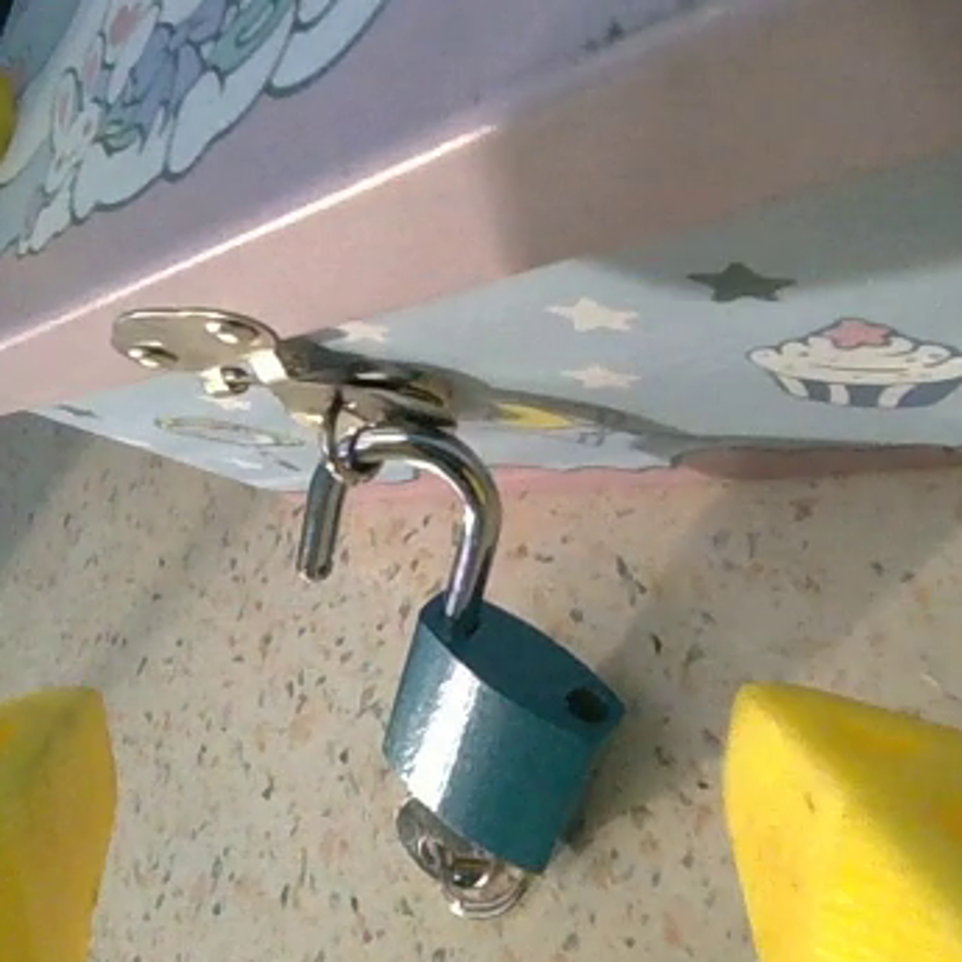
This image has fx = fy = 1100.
<question>If this photo were rotated 180 degrees, which would then sit nearer the top edge, the metal hasp near (235, 347) or the little blue padlock near (494, 729)?
(1) the metal hasp
(2) the little blue padlock</question>
<answer>2</answer>
<question>Splitting the image down the middle and listing items per half, on which half's list, left or right, does the metal hasp near (235, 347) appear?
(1) left
(2) right</question>
<answer>1</answer>
<question>If this shot were printed on clear film and looked at from the front, would the little blue padlock near (494, 729) appear on the left or right of the metal hasp near (235, 347)?
(1) left
(2) right</question>
<answer>2</answer>
